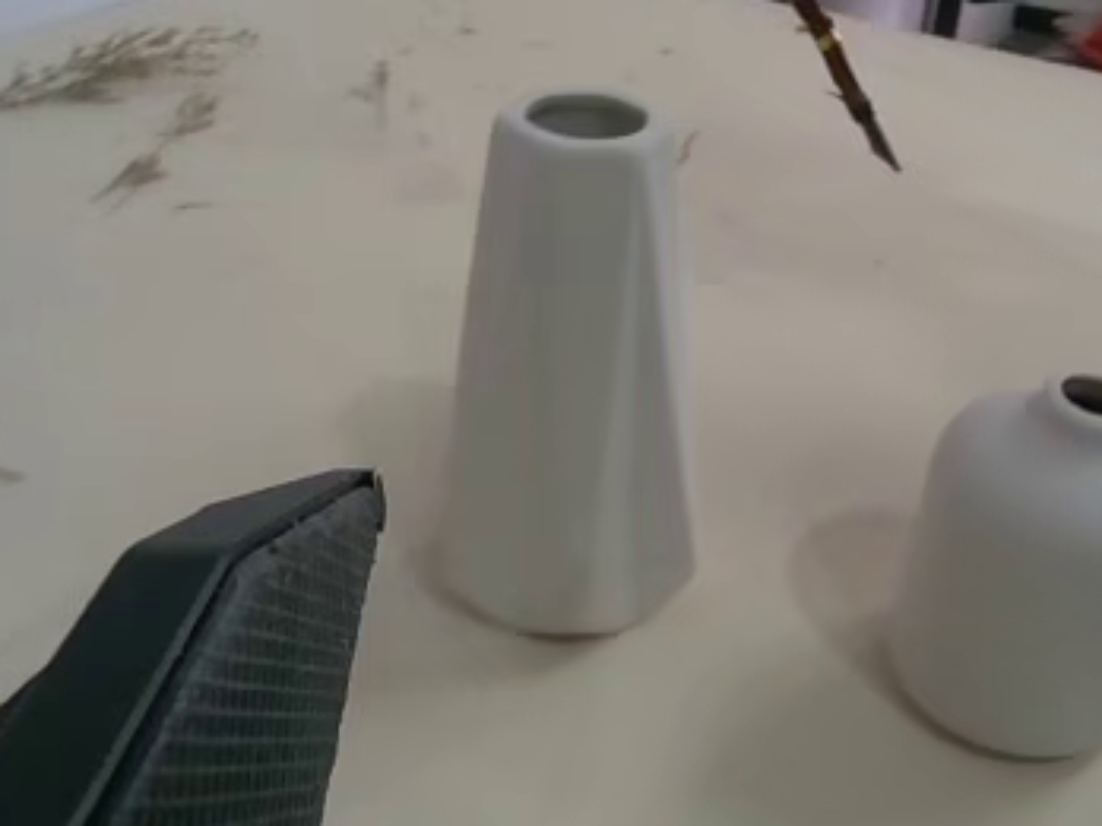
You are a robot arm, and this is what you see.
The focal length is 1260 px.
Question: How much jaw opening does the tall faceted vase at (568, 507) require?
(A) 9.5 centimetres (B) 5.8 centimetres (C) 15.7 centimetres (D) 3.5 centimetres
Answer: B

